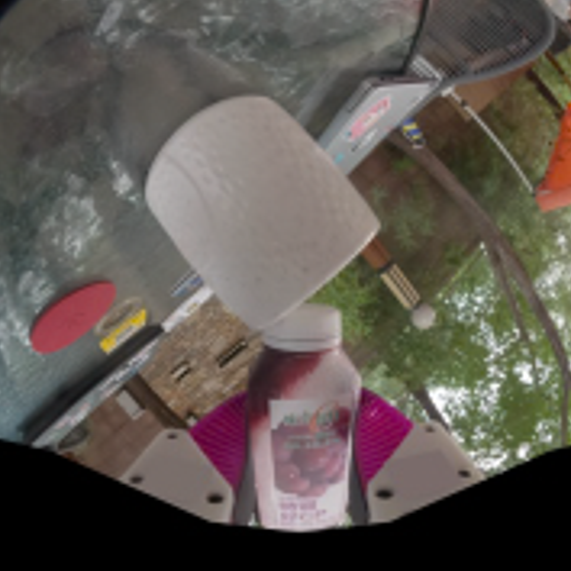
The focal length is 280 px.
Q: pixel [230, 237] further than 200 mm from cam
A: no
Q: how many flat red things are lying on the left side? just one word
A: one
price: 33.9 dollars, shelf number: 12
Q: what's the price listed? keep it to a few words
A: 33.9 dollars
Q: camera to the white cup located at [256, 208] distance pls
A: 124 mm
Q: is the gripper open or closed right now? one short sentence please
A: it's closed around the thing it's holding.
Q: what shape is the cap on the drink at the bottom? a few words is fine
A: short and round, like a cylinder
